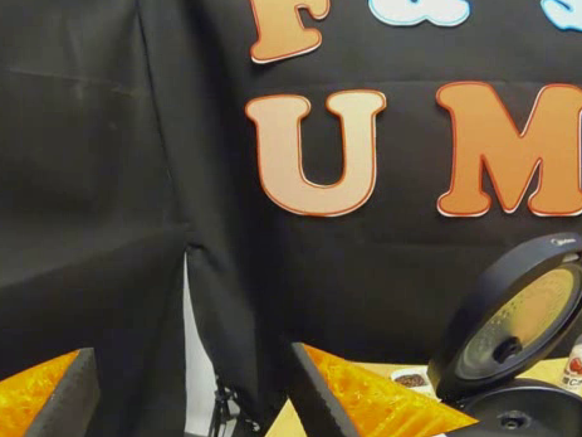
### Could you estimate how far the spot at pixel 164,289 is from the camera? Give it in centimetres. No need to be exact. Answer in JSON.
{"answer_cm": 94}

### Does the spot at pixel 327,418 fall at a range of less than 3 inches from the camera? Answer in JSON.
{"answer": false}

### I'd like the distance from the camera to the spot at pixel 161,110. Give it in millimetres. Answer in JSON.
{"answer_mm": 954}

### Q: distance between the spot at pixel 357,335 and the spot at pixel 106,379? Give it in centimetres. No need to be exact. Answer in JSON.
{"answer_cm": 61}

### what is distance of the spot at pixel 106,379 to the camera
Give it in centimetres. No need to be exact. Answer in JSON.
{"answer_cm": 77}

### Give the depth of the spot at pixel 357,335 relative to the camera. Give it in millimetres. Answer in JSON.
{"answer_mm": 974}

